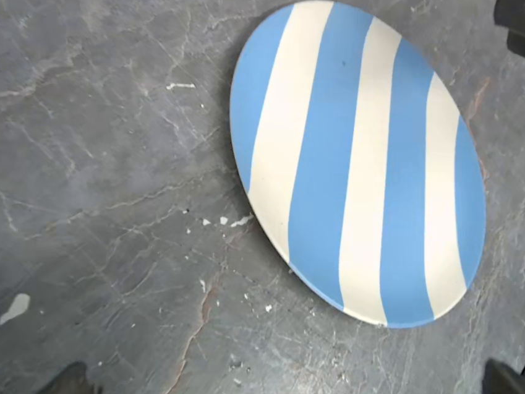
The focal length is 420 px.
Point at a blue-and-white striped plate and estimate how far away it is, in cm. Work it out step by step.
Location: (357, 164)
Endpoints: (279, 10), (437, 318)
Size in the image = sqrt((437 - 279)^2 + (318 - 10)^2) = 346 px
Actual size: about 19.9 cm
Depth = focal length * actual size / size in the image = 420 * 19.9 / 346 = 24.2 cm
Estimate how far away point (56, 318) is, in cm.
15.6
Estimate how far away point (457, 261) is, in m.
0.272
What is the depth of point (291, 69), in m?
0.259
